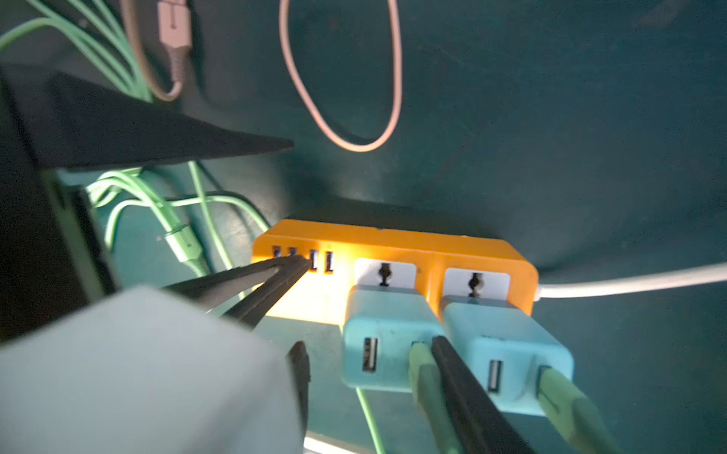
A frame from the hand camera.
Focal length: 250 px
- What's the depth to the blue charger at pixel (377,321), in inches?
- 3.8 in.
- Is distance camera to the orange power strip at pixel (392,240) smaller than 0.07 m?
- Nope.
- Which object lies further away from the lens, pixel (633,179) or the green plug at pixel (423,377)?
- Pixel (633,179).
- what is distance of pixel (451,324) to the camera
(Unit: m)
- 0.109 m.
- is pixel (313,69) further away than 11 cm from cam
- Yep.
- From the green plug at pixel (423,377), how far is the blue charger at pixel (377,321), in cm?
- 2.4 cm.
